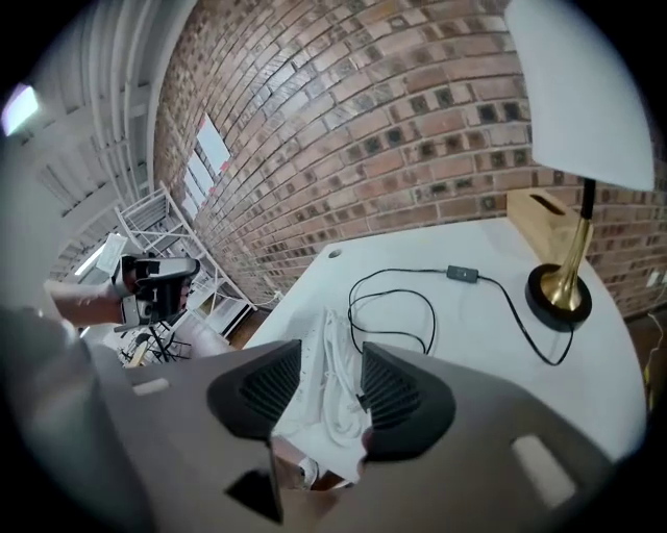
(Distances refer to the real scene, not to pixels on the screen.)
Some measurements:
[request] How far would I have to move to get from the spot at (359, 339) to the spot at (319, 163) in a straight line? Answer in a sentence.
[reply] The real-world distance between the spot at (359, 339) and the spot at (319, 163) is approximately 538 mm.
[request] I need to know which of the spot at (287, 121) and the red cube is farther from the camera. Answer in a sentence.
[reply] This image doesn't seem to have a red cube in it.
